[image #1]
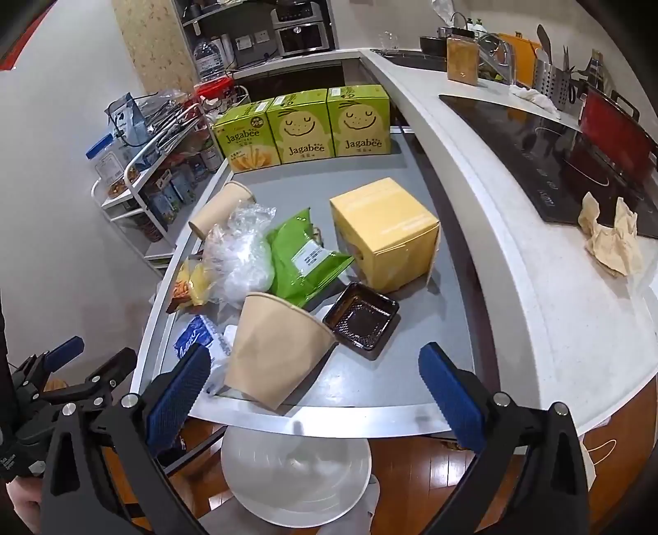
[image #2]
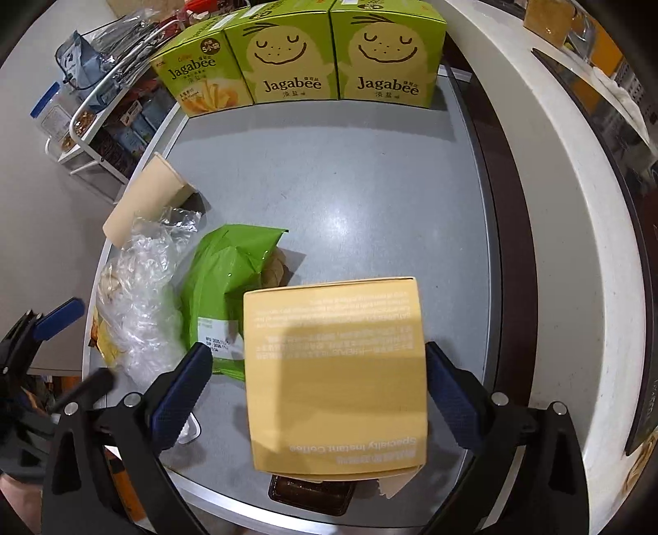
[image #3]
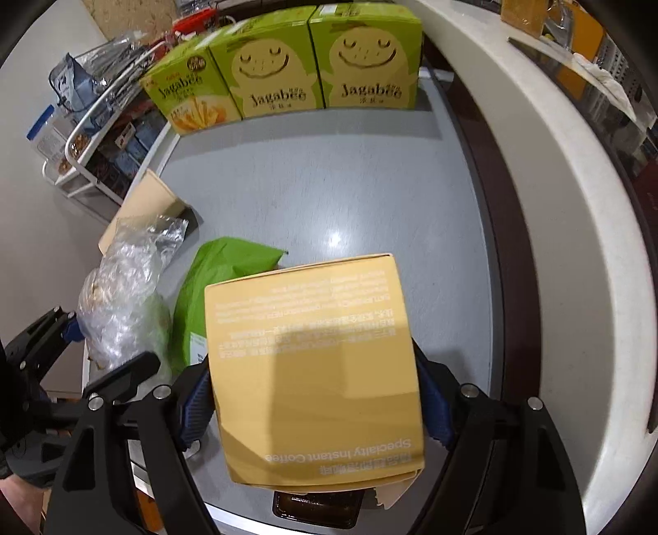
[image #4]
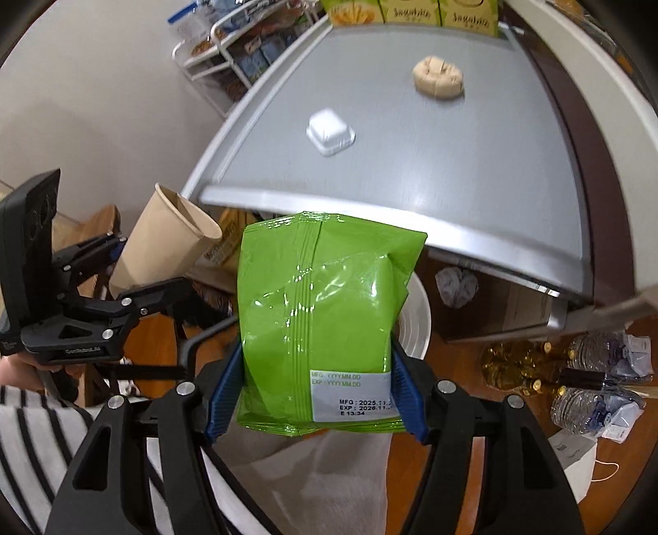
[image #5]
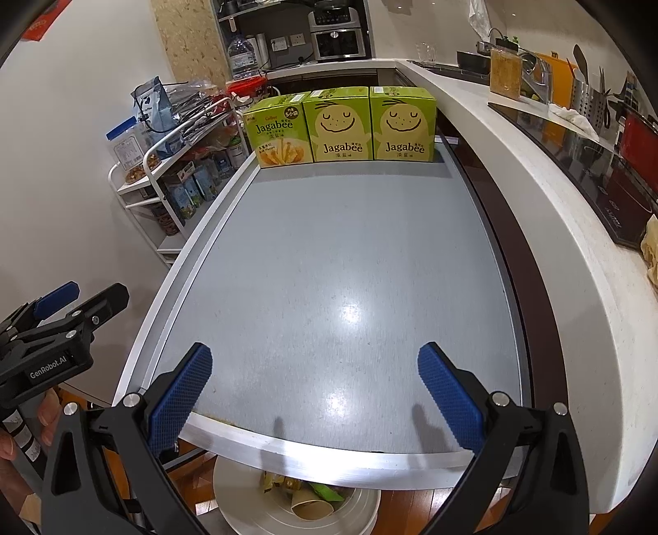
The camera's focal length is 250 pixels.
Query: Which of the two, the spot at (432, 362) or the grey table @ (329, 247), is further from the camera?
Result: The grey table @ (329, 247) is further away.
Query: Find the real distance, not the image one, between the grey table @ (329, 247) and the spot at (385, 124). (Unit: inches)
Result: Close to 8.8 inches.
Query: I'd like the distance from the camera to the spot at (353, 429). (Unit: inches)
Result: 6.2 inches from the camera.
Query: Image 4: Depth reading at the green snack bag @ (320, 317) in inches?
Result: It's 3.7 inches away.
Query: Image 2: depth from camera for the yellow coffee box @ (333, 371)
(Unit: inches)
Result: Maybe 3.6 inches.
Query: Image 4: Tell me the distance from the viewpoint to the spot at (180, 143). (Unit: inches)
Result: About 23.9 inches from the camera.
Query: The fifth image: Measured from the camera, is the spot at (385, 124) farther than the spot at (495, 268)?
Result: yep
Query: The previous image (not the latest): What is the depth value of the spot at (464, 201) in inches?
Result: The depth is 6.0 inches.
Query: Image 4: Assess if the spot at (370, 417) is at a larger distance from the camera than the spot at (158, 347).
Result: nope
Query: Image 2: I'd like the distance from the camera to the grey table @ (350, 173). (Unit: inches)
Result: Close to 7.9 inches.
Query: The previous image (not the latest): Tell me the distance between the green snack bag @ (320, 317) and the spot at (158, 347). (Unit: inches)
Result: Best guess: 56.1 inches.
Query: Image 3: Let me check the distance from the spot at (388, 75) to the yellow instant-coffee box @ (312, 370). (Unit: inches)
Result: ~10.3 inches
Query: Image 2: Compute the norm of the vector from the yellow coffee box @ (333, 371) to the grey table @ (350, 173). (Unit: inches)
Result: Roughly 6.6 inches.
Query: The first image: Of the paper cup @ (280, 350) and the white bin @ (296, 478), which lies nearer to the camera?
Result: The paper cup is nearer.
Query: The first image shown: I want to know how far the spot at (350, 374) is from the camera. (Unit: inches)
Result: That's 8.6 inches.
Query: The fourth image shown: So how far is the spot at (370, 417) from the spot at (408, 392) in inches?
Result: Estimated: 0.9 inches.
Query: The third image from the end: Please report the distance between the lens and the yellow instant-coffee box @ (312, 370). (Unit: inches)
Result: Depth: 3.1 inches.
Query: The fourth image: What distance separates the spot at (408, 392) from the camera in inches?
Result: Maybe 3.0 inches.
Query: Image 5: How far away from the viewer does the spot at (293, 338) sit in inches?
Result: The depth is 8.4 inches.
